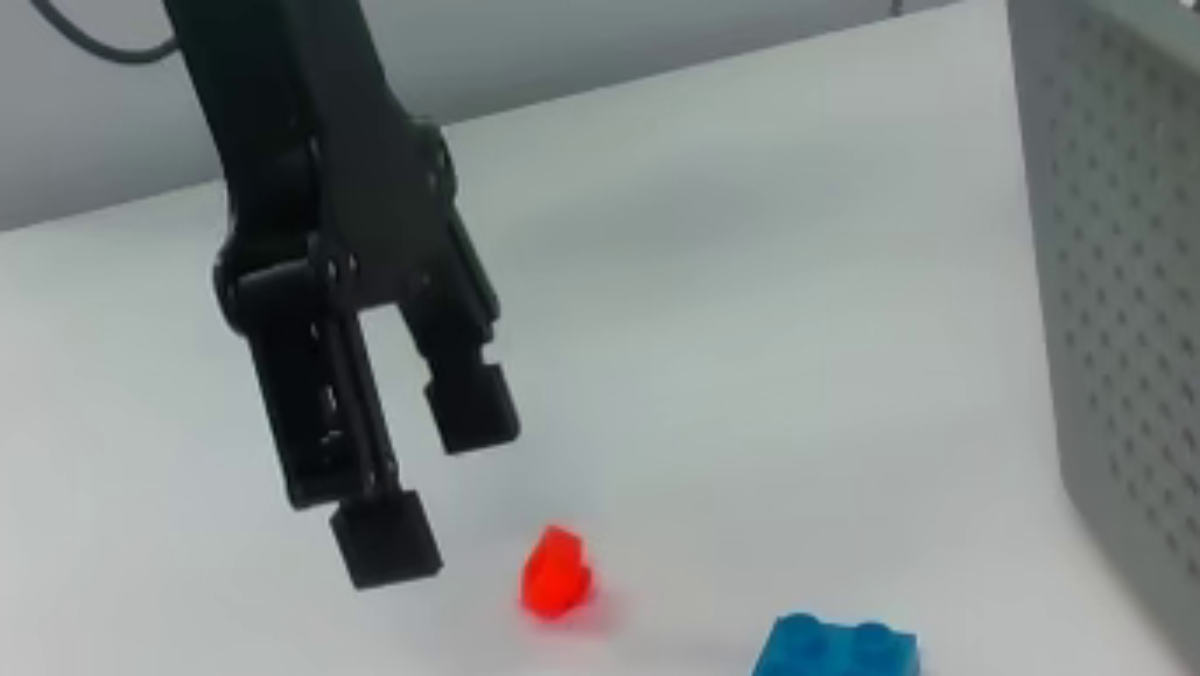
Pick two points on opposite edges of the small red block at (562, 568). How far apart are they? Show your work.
Actual size ≈ 2.2 cm
Opposite edges: (539, 617), (579, 536)
Apparent size = √((579 − 539)² + (617 − 536)²) = 90 px
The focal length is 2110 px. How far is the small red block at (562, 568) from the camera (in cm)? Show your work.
Depth = focal length × actual size ÷ apparent size = 2110 × 2.2 ÷ 90 = 51.6 cm
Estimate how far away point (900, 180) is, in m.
0.680
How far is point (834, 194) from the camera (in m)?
0.681
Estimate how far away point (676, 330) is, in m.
0.622
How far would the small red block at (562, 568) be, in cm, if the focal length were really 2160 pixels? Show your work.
Depth = focal length × actual size ÷ apparent size = 2160 × 2.2 ÷ 90 = 52.8 cm
